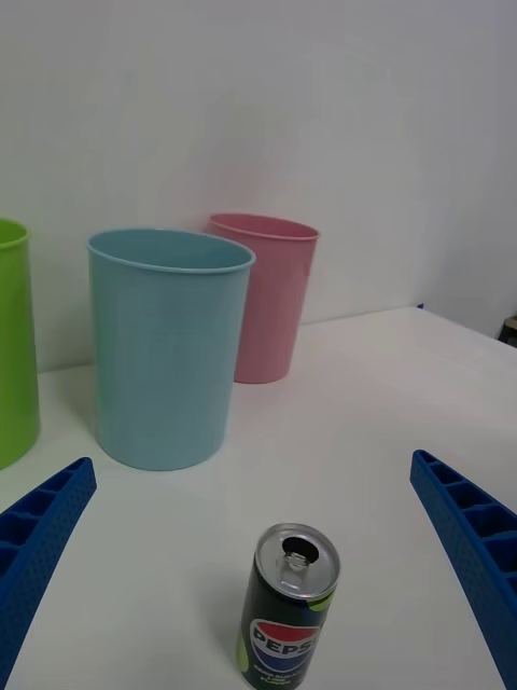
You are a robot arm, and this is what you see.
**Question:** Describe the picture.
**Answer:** A Pepsi can stands on a white surface between two blue gripper fingers, with green, light blue and pink bins behind it.

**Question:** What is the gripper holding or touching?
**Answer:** The gripper isn't holding or touching anything.

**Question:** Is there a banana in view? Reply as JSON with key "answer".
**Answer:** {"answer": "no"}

**Question:** Say the depth of the light blue bin @ column 166, row 346. In centimeters, please. Just the number.
**Answer:** 38.4

**Question:** What is the depth value of the small aluminum can @ column 289, row 618 in centimeters? Just the number.
**Answer:** 24.1

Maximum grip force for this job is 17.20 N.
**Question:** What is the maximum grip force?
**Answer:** 17.20 N

